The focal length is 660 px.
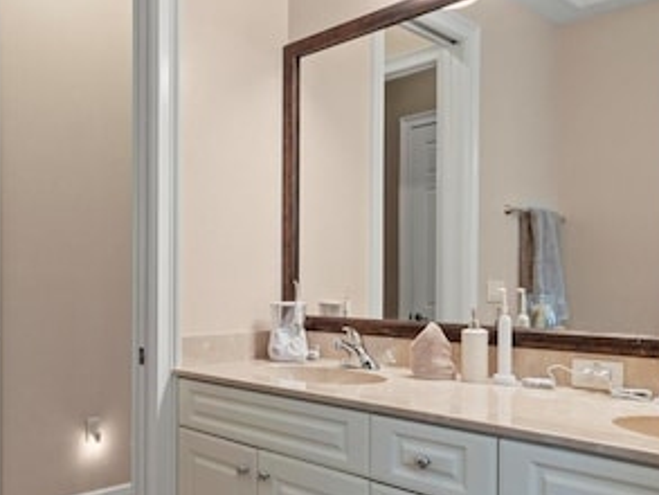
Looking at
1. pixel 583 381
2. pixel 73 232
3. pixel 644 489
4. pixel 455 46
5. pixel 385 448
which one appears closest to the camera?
pixel 644 489

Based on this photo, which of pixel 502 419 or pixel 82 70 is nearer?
pixel 502 419

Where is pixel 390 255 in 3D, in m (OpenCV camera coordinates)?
(0.19, 0.03, 2.29)

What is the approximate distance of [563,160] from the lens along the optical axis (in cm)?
194

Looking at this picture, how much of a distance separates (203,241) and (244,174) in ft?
1.01

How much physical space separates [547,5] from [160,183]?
3.96 ft

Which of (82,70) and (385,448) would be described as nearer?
(385,448)

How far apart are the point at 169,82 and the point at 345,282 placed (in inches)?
35.8

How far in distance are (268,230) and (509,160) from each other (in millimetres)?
838

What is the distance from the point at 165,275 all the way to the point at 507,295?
1.02 m

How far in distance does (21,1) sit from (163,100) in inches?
47.5

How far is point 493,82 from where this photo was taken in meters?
2.08

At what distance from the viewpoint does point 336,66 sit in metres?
2.40

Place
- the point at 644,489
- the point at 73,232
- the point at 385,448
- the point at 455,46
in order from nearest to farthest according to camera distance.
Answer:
the point at 644,489
the point at 385,448
the point at 455,46
the point at 73,232

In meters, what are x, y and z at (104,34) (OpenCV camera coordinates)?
(-1.09, -1.02, 3.04)

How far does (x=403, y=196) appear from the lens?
2.27 m

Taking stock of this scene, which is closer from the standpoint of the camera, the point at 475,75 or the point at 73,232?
the point at 475,75

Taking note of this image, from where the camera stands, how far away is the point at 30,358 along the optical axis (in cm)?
268

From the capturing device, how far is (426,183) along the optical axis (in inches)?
87.1

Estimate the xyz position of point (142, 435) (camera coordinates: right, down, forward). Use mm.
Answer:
(-602, 603, 2016)

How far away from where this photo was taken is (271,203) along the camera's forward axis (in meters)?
2.41

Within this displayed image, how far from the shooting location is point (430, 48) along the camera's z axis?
2188 millimetres

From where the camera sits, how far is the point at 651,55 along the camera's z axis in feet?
5.99
